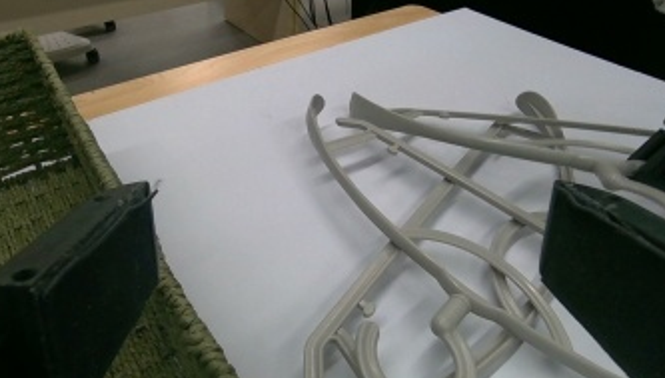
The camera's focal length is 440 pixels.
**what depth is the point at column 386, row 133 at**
Somewhere near 38.0 centimeters.

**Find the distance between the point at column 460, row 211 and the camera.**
35.1 centimeters from the camera.

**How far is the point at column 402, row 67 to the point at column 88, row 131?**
Close to 40.6 centimeters.

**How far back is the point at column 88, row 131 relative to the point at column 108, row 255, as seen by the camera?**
The gap is 13.7 centimeters.

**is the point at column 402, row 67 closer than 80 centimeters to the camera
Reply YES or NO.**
YES

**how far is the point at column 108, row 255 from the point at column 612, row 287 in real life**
Roughly 8.7 centimeters.

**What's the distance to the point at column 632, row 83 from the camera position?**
The camera is 53.6 centimeters from the point at column 632, row 83.

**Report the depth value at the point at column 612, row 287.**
Depth: 7.9 centimeters.

